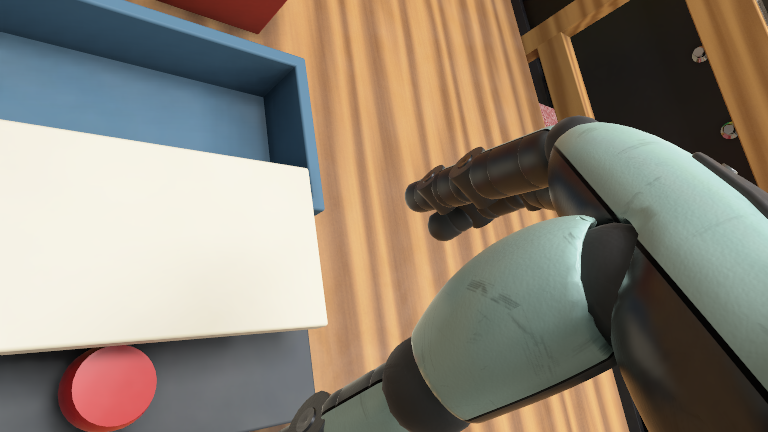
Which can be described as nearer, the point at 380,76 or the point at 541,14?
the point at 380,76

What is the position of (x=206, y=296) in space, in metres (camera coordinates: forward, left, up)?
(0.264, 0.090, -0.041)

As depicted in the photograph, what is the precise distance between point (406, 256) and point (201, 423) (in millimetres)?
236

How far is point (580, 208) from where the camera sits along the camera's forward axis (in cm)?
8.9

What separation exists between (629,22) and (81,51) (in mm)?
1539

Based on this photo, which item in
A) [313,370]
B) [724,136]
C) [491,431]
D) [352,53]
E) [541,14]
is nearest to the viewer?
[313,370]

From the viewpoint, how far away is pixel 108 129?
0.319 metres

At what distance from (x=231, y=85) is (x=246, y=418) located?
23.3 cm

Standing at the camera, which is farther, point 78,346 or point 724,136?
point 724,136

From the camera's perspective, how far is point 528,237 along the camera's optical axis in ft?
0.265

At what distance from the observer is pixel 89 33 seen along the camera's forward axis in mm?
310

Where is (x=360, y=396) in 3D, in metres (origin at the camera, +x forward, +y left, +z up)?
(0.099, 0.004, -0.035)

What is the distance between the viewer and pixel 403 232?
0.483m

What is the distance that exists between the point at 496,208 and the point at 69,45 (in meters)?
0.290

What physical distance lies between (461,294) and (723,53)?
2.601 feet

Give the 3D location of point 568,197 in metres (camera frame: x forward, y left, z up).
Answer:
(0.094, -0.033, 0.003)

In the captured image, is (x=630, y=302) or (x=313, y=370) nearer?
(x=630, y=302)

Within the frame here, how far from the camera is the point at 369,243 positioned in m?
0.451

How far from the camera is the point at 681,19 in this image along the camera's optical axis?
1386mm

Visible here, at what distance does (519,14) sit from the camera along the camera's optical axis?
1.748 m

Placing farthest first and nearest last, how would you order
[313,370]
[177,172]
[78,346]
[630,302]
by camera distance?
[313,370], [177,172], [78,346], [630,302]

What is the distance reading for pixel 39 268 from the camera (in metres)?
0.220

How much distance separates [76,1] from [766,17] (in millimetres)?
2287
